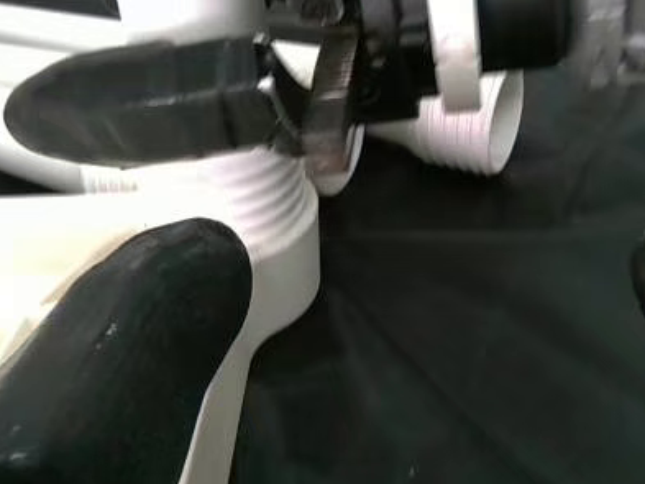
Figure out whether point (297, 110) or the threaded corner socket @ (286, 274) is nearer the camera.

point (297, 110)

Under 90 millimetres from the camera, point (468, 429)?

no

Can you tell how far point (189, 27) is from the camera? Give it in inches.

6.3 inches

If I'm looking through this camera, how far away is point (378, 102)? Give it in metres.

0.151 metres

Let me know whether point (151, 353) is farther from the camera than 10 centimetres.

no

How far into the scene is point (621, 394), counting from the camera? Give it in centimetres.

19.8 centimetres

